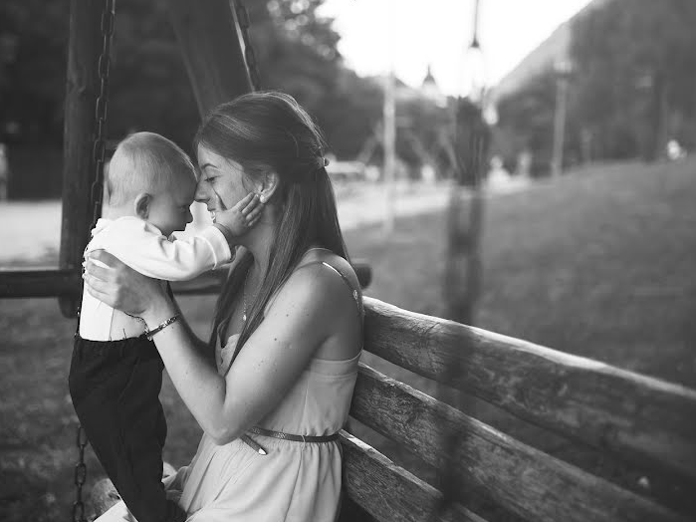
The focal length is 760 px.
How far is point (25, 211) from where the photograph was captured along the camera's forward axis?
22697mm

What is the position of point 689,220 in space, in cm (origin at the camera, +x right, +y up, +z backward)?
(687, 81, -1577)

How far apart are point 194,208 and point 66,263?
1360 cm

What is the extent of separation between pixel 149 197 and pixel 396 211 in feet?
81.1

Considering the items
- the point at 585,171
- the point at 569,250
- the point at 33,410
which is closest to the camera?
the point at 33,410

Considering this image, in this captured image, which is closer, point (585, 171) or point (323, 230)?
point (323, 230)

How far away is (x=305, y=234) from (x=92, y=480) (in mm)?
3103

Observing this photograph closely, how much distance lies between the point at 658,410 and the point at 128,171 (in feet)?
4.92

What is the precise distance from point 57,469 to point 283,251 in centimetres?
333

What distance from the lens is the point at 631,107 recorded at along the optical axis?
35.4 meters

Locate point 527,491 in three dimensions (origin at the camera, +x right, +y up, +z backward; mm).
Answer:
(379, -489, -1645)

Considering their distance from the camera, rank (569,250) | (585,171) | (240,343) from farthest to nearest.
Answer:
(585,171), (569,250), (240,343)

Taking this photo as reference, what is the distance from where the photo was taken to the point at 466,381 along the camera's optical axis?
1.75m

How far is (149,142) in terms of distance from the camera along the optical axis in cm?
218

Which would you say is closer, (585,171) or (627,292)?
(627,292)

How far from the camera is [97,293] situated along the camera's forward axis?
6.57 ft

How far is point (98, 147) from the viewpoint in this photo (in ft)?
9.37

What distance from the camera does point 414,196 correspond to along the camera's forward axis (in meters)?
38.5

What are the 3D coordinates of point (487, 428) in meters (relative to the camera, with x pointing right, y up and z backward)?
(0.33, -0.39, -1.82)

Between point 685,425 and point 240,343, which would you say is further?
point 240,343

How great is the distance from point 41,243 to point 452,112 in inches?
590

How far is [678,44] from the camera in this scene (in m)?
22.7

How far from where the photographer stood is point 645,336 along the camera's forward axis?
26.6 feet
